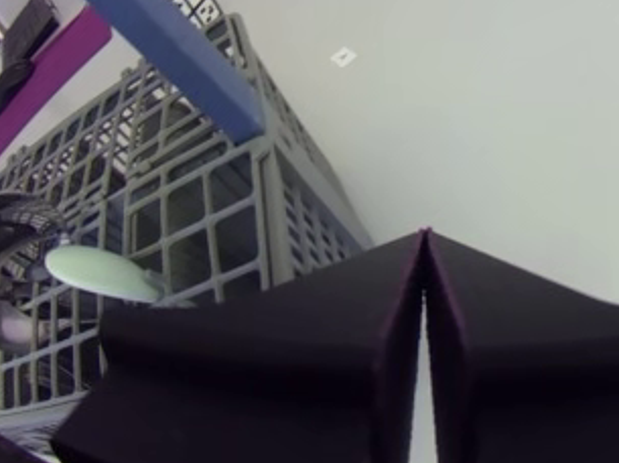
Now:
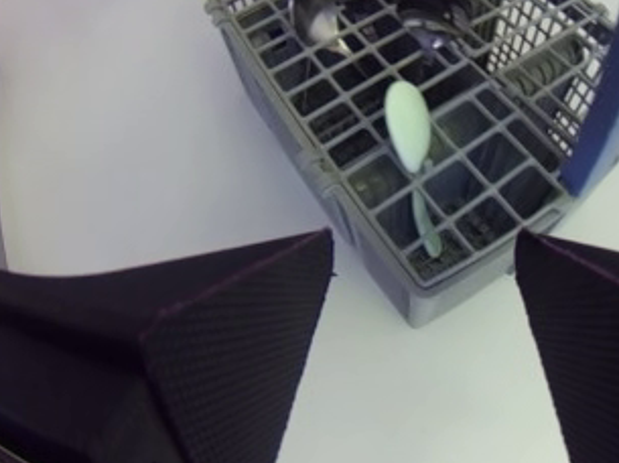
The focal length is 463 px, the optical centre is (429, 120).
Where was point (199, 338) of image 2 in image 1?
on the gripper
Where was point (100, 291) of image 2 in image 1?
on the gripper
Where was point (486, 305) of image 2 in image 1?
out of view
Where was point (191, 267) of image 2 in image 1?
on the gripper
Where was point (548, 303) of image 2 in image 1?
on the gripper
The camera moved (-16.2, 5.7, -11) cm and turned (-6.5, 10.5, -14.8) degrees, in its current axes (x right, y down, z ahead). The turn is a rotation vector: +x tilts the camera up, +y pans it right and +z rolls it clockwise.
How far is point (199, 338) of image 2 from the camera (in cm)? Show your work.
Match in image 1: it moves with the camera, so can't triangulate
Depth ≈ 5.7 cm
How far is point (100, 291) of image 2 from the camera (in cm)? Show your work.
Match in image 1: it moves with the camera, so can't triangulate
Depth ≈ 5.2 cm
